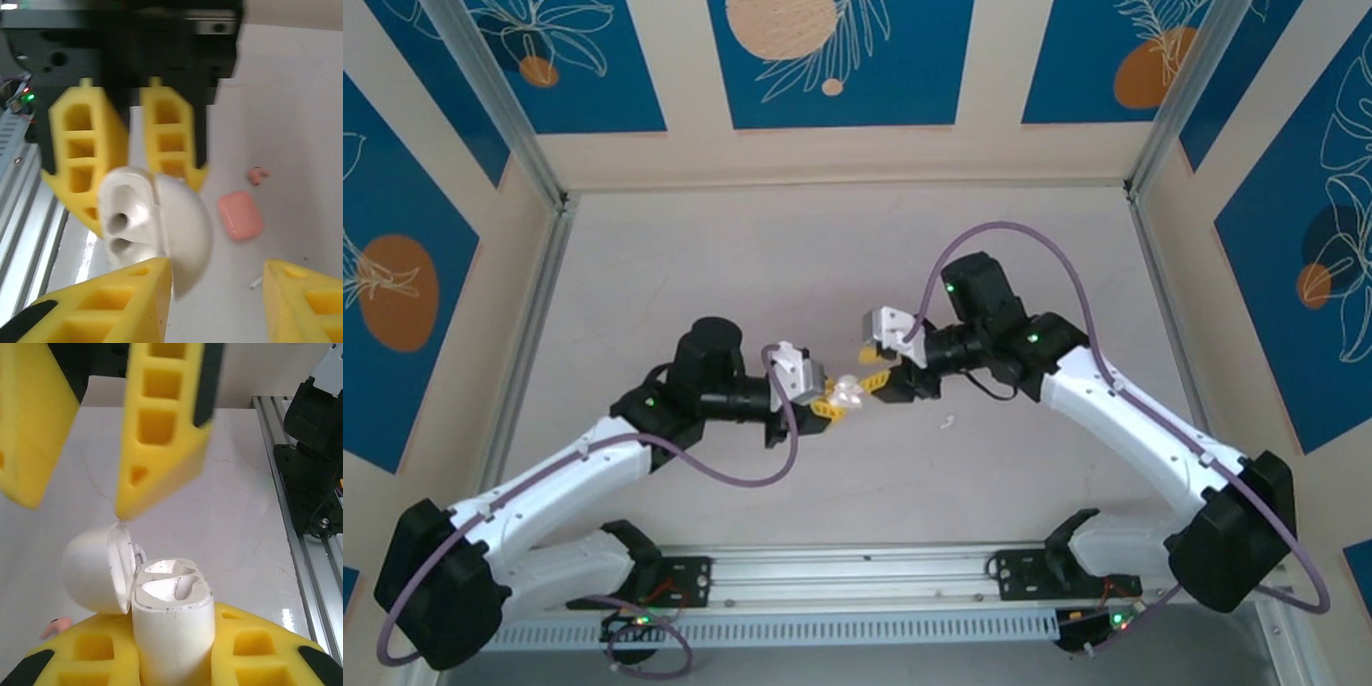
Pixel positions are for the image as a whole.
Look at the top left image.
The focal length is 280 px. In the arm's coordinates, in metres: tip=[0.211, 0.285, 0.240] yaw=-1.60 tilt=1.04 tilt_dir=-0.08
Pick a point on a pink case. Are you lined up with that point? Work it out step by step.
Pink case: at (241, 216)
Going straight down, the gripper lands at: (193, 324)
Error right in the image ≈ 0.049 m
Error up in the image ≈ 0.113 m
Image right, in the arm's axes = (cos(yaw), sin(yaw)) = (cos(-1.60), sin(-1.60)) = (-0.029, -1.000)
Image up, in the arm's axes = (-sin(yaw), cos(yaw)) = (1.000, -0.029)
Move = error right × image right + error up × image up = 0.049 × (-0.029, -1.000) + 0.113 × (1.000, -0.029) = (0.112, -0.052) m
Target = tip + move = (0.211, 0.285) + (0.112, -0.052) = (0.323, 0.233) m
Distance to move = √(0.112² + (-0.052)²) = 0.123 m
Lined up (within 0.02 m)? 0.123 ≥ 0.02, so no
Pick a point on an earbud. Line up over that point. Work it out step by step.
Earbud: at (256, 174)
Going straight down, the gripper lands at: (193, 324)
Error right in the image ≈ 0.073 m
Error up in the image ≈ 0.177 m
Image right, in the arm's axes = (cos(yaw), sin(yaw)) = (cos(-1.60), sin(-1.60)) = (-0.029, -1.000)
Image up, in the arm's axes = (-sin(yaw), cos(yaw)) = (1.000, -0.029)
Move = error right × image right + error up × image up = 0.073 × (-0.029, -1.000) + 0.177 × (1.000, -0.029) = (0.175, -0.078) m
Target = tip + move = (0.211, 0.285) + (0.175, -0.078) = (0.386, 0.207) m
Distance to move = √(0.175² + (-0.078)²) = 0.192 m
Lined up to begin with (within 0.02 m)? 0.192 ≥ 0.02, so no
